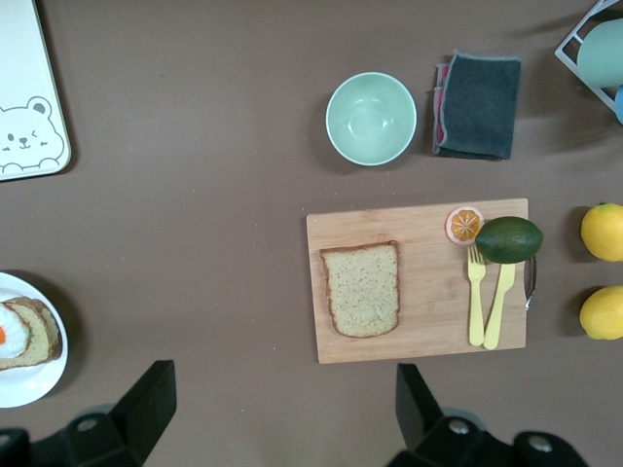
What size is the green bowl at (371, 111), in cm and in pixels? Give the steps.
True span ≈ 11.9 cm
Opposite edges: (371, 72), (371, 164)
Apparent span = 164 - 72 = 92 px
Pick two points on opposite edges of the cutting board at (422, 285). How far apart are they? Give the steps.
True span ≈ 23.7 cm
Opposite edges: (416, 206), (428, 355)
Apparent span = sqrt((428 - 416)^2 + (355 - 206)^2) = 149 px
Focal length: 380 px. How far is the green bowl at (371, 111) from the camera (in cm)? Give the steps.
Distance from the camera = focal length * true span / apparent span = 380 * 11.9 / 92 = 49.2 cm
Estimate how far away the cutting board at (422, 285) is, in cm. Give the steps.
Distance from the camera = focal length * true span / apparent span = 380 * 23.7 / 149 = 60.4 cm
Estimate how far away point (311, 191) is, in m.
0.567
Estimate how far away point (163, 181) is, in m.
0.566
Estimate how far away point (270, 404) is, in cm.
62.3
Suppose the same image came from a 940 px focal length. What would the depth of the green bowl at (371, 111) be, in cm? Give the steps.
Distance from the camera = focal length * true span / apparent span = 940 * 11.9 / 92 = 121.6 cm
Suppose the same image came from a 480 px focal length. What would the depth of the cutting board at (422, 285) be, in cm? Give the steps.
Distance from the camera = focal length * true span / apparent span = 480 * 23.7 / 149 = 76.3 cm
